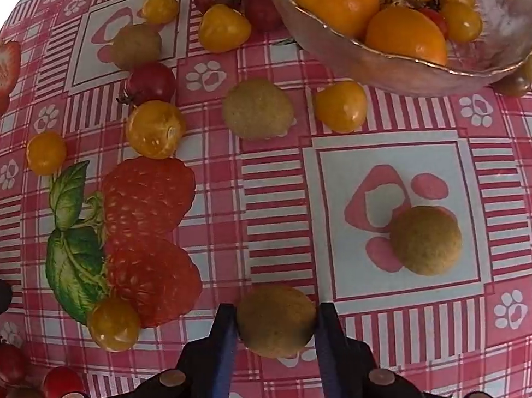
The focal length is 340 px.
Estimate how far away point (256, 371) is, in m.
0.127
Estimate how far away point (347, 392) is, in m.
0.075
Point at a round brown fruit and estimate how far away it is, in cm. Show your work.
Position in the image: (276, 320)
Edge pixels: (236, 321), (314, 321)
Size in the image = 314 - 236 = 78 px
Real size ~ 2.7 cm
Depth = focal length * real size / size in the image = 340 * 2.7 / 78 = 11.8 cm
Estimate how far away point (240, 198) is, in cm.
13.6
